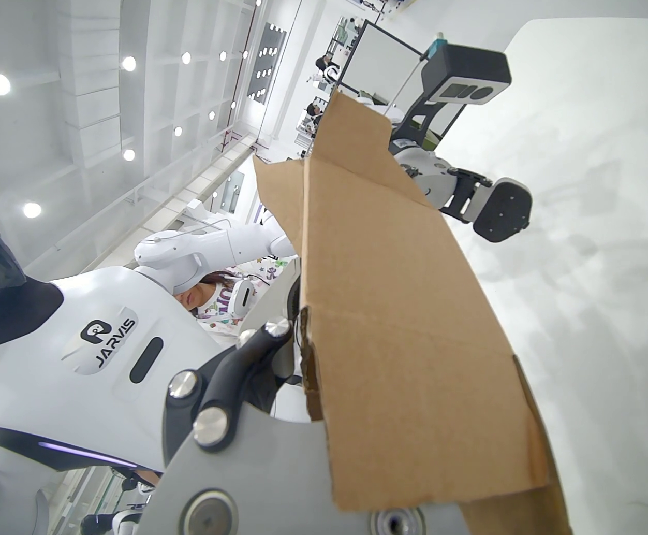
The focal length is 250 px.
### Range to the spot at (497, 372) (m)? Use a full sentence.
The spot at (497, 372) is at a depth of 0.076 metres.

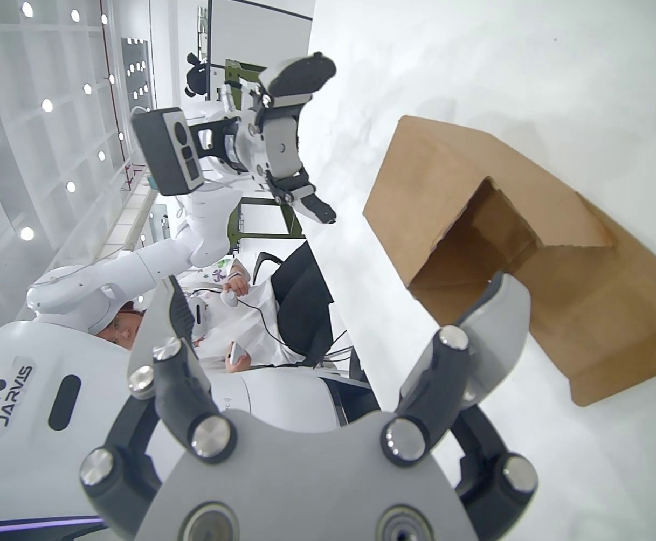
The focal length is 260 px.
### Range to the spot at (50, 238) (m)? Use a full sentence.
The spot at (50, 238) is at a depth of 3.947 metres.

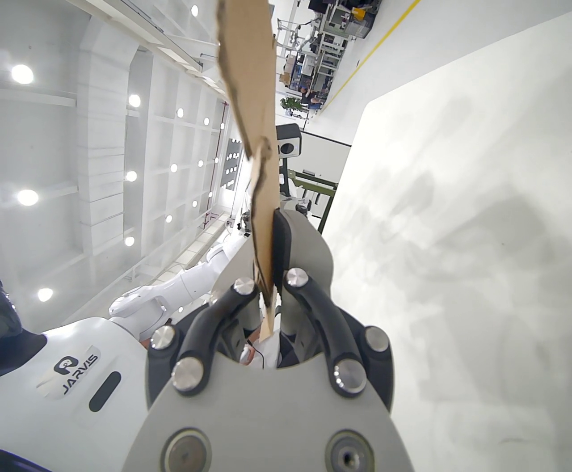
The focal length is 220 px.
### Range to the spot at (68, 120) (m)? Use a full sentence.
The spot at (68, 120) is at a depth of 3.393 metres.

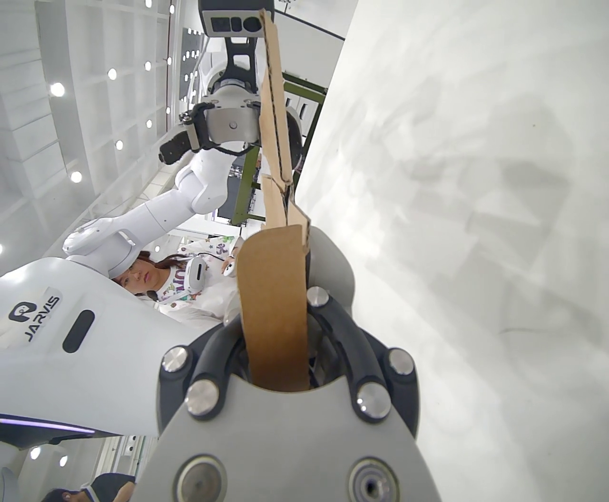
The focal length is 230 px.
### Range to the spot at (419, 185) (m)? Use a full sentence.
The spot at (419, 185) is at a depth of 0.243 metres.

